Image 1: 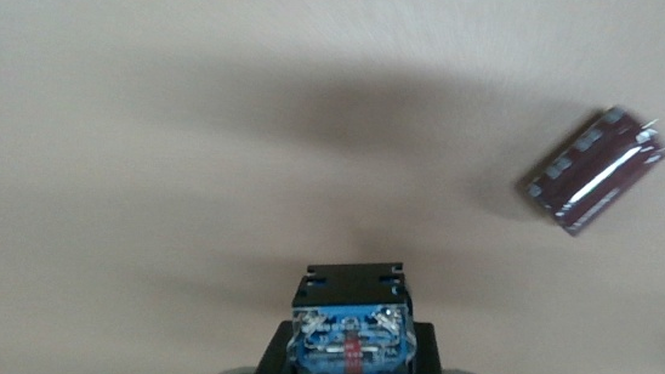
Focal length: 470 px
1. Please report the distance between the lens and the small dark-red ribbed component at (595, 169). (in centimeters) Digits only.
18.9
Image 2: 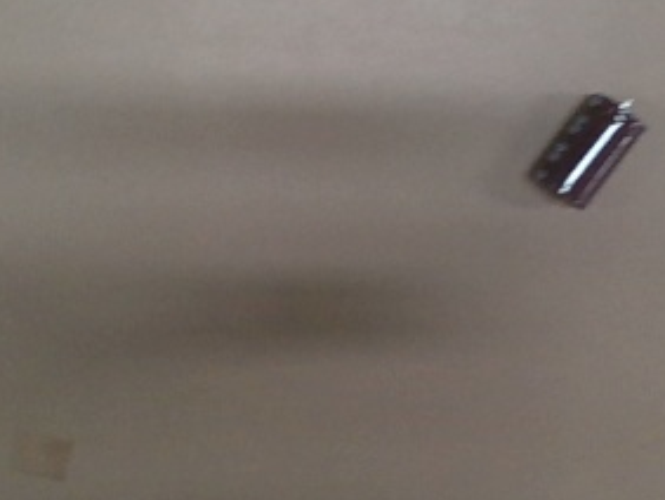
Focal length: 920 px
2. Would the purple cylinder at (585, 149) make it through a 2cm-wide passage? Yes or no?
No
